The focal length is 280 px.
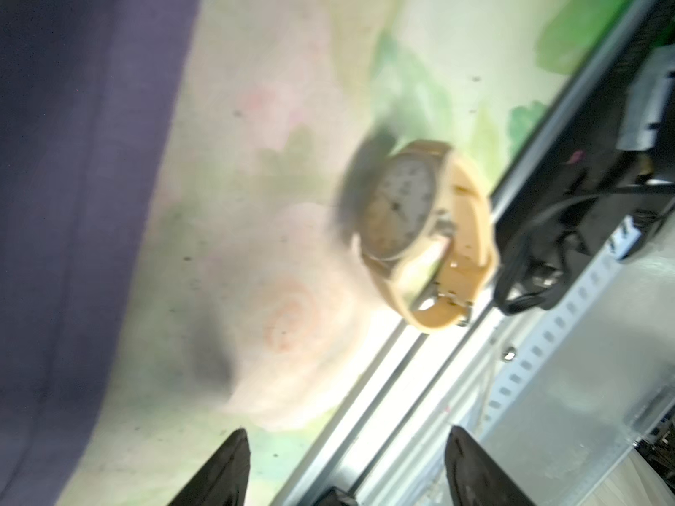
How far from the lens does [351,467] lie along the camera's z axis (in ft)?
0.497

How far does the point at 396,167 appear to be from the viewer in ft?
0.289

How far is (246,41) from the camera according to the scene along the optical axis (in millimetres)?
70

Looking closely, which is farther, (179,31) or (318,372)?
(318,372)

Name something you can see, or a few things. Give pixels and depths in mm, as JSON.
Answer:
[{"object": "trousers", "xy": [39, 219], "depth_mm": 66}, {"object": "tan wristwatch", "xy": [416, 227], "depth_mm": 78}]

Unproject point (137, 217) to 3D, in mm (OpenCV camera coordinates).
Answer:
(-50, -8, 74)

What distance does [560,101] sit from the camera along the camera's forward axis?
113mm

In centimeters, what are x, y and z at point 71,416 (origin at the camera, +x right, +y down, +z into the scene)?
(-7.9, 4.6, 8.5)

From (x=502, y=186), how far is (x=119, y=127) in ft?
0.421

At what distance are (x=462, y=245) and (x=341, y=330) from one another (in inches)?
2.19

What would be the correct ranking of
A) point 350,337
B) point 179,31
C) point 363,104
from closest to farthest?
point 179,31 < point 363,104 < point 350,337

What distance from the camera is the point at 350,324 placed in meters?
0.113

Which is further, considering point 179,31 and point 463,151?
point 463,151

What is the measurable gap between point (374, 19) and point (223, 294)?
0.084 metres

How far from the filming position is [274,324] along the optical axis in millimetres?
100

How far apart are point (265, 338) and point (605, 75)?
0.548 ft

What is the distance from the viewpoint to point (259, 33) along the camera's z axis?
7.0 centimetres

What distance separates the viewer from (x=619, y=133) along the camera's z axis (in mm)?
118
